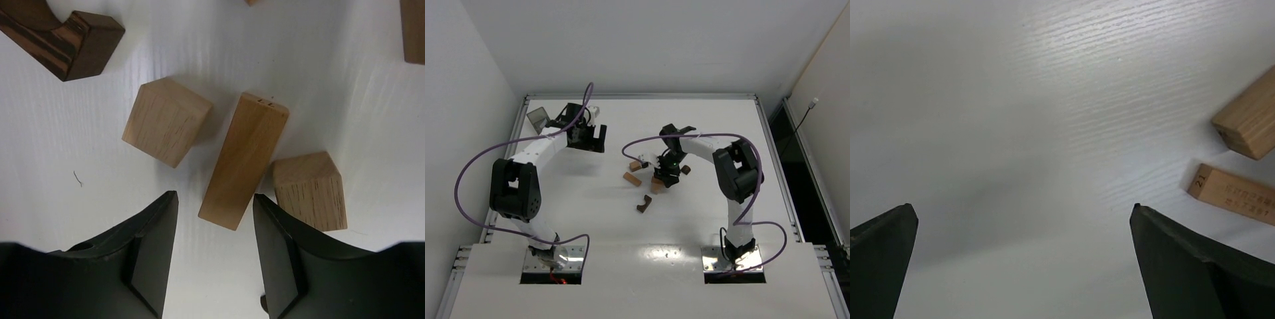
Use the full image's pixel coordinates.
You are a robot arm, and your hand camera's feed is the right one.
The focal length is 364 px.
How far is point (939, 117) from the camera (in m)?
0.23
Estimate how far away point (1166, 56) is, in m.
0.23
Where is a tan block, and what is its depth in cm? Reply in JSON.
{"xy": [1269, 110], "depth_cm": 22.3}
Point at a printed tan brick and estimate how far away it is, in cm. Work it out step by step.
Location: (1240, 196)
Endpoints: (1234, 213), (1246, 178)
Apparent size = √((1246 - 1234)² + (213 - 178)²) = 37 px
Real size ≈ 2.7 cm
Depth = focal length × real size / apparent size = 364 × 2.7 / 37 = 26.6 cm
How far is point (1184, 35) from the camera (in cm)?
23.1
